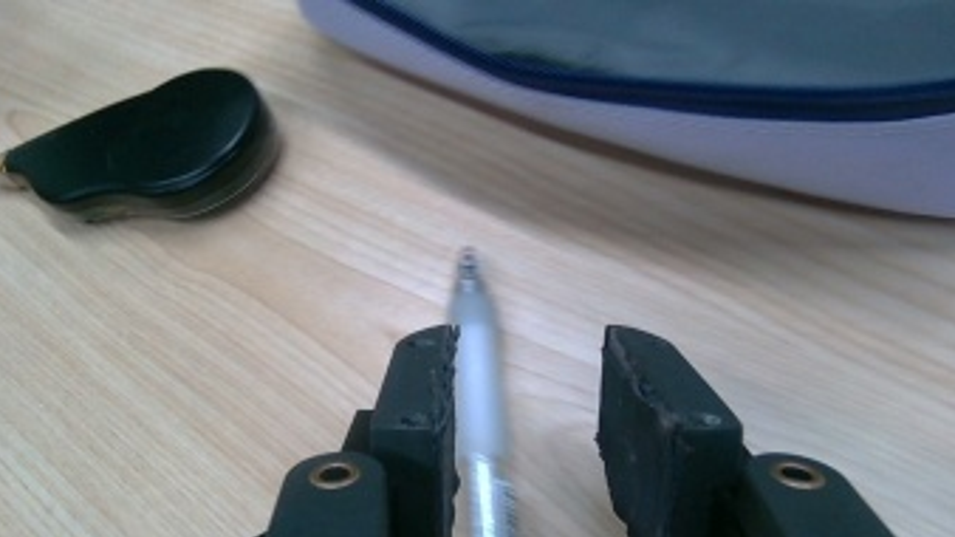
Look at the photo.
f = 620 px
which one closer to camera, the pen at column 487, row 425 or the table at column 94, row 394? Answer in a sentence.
Looking at the pen at column 487, row 425 and the table at column 94, row 394, the camera sits closer to the pen.
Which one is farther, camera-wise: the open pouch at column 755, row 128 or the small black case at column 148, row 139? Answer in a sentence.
In this photo, of the open pouch at column 755, row 128 and the small black case at column 148, row 139, the more distant one is the small black case.
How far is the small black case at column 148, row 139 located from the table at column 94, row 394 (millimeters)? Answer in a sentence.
The actual distance between the small black case at column 148, row 139 and the table at column 94, row 394 is close to 74 mm.
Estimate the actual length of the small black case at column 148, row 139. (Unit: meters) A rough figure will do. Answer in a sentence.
Taking its longest dimension, the small black case at column 148, row 139 measures about 0.07 m.
